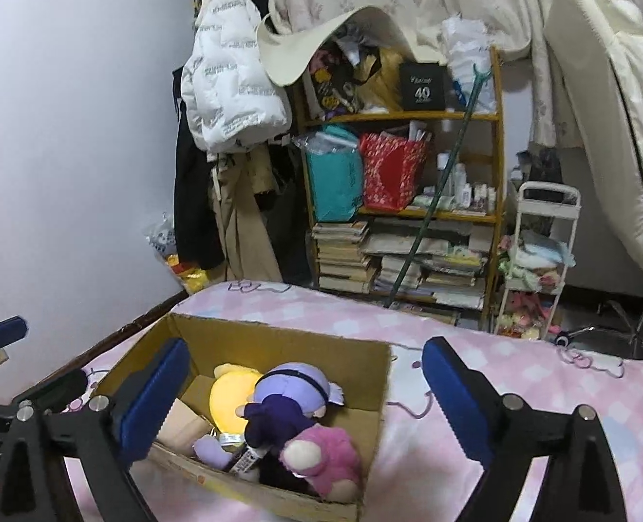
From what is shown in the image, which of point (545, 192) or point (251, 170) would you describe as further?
point (251, 170)

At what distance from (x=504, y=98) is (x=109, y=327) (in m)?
1.831

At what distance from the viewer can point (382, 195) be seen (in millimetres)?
972

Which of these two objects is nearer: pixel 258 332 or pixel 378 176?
pixel 258 332

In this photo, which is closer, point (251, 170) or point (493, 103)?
point (493, 103)

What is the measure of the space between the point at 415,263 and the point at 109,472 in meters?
1.081

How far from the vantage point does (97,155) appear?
0.864 metres

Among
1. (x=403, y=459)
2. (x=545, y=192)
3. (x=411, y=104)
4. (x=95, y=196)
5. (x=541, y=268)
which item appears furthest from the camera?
(x=95, y=196)

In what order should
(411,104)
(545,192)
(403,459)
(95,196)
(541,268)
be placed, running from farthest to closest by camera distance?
1. (95,196)
2. (411,104)
3. (541,268)
4. (545,192)
5. (403,459)

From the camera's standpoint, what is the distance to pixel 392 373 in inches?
13.75

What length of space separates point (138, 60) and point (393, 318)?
135.9 cm

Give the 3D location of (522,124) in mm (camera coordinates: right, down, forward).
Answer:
(761, -501, 852)

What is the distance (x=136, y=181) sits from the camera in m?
1.025

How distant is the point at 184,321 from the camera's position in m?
0.300

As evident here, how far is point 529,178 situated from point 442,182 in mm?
266

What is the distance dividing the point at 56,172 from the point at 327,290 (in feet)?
3.900

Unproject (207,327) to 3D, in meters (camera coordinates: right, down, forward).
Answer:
(-0.118, 0.070, 0.294)

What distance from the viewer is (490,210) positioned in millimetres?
867

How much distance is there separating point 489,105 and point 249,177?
0.871 metres

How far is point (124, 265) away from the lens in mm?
1047

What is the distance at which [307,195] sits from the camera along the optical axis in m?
1.076

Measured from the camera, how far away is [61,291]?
2.697 feet

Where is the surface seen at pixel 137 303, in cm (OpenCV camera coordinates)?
(-79.9, 18.9, 112.9)
